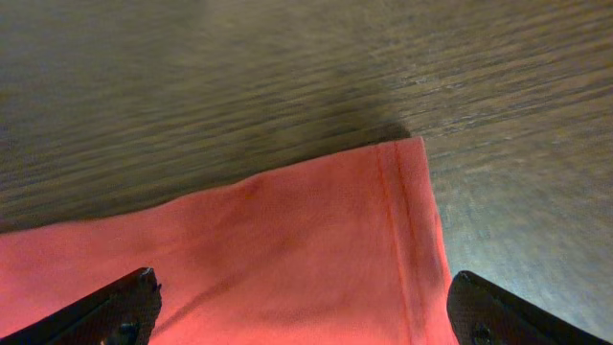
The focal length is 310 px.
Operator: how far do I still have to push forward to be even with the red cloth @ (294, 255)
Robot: The red cloth @ (294, 255) is 0.9 inches ahead.
